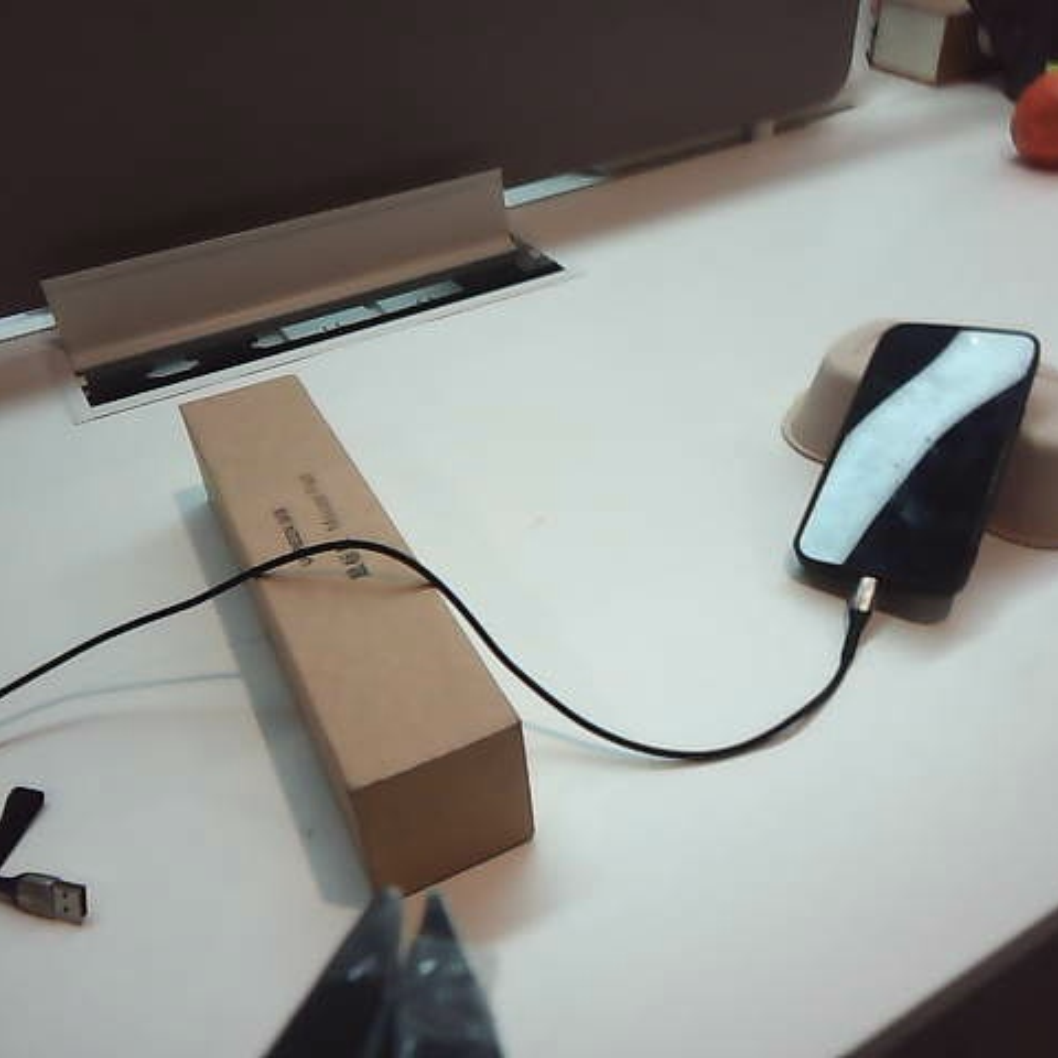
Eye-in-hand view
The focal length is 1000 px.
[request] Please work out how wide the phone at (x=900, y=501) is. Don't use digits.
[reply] seventy-nine millimetres
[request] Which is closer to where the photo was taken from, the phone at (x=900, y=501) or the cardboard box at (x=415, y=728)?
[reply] the cardboard box
